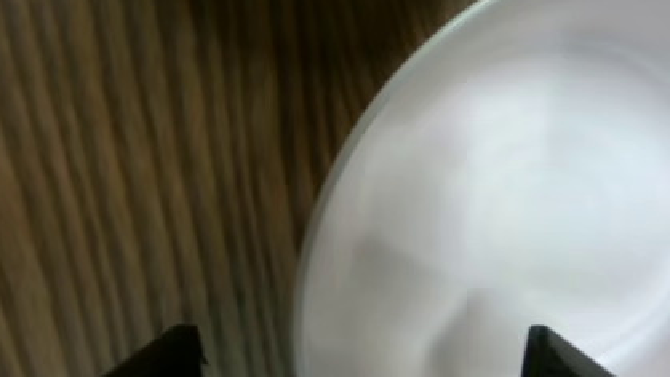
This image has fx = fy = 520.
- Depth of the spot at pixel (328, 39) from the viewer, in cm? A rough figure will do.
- About 12 cm
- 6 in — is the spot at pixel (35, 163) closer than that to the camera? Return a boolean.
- True
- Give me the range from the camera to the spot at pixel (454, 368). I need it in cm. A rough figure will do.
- About 13 cm
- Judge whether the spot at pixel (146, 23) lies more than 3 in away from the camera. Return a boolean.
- True
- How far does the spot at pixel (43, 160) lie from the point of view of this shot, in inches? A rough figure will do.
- About 5 in
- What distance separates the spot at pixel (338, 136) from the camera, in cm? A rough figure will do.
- About 12 cm
